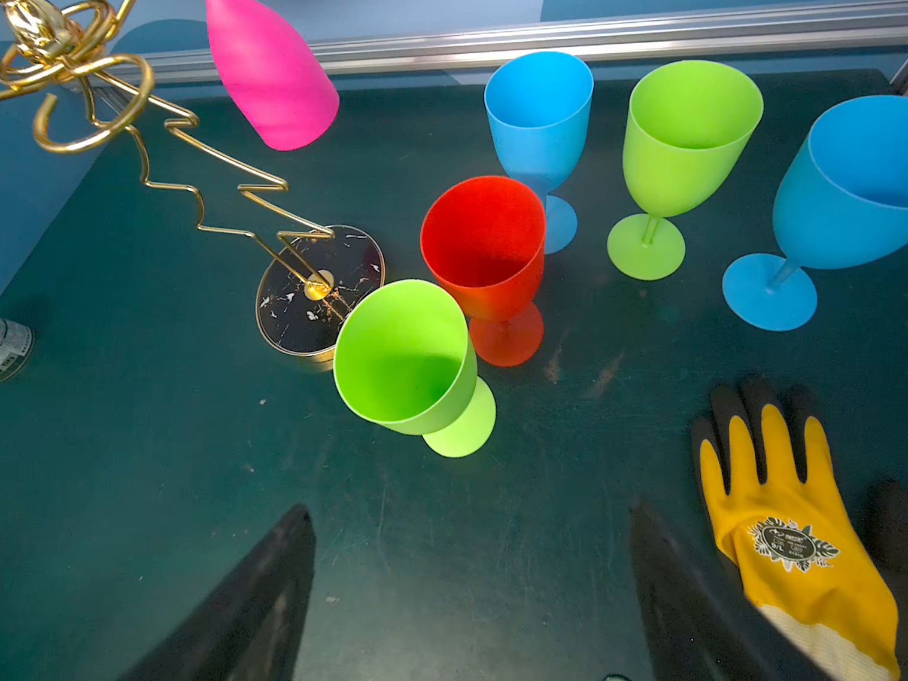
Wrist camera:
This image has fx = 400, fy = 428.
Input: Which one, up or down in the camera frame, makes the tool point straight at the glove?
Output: Down
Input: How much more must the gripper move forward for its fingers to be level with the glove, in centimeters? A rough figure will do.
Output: 11cm
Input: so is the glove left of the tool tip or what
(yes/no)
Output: No
